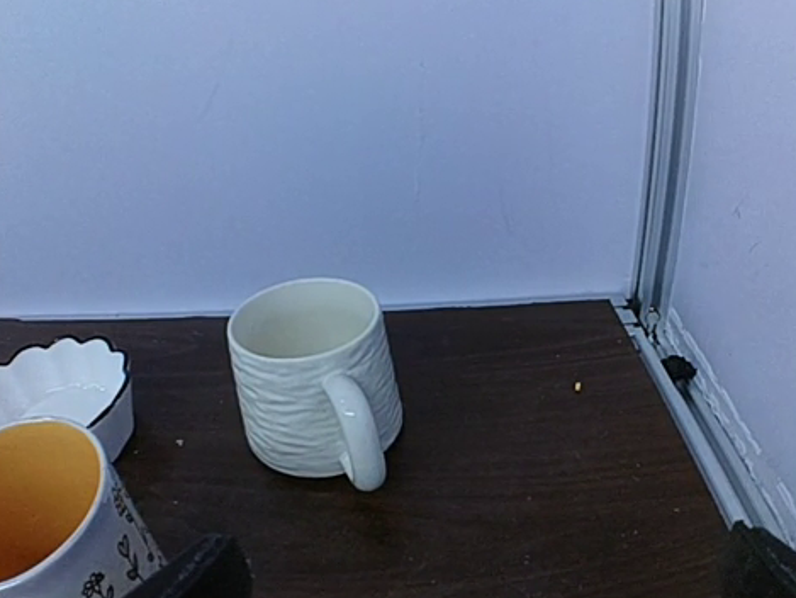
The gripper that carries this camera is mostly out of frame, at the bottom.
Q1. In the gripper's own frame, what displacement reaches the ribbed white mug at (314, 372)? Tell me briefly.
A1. Move 3 inches left, 3 inches down and 7 inches forward.

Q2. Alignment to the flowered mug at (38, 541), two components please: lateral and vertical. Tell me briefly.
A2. The offset is 7 inches left and 4 inches down.

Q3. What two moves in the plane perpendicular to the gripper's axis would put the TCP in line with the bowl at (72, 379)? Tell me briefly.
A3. It's 12 inches left and 5 inches down.

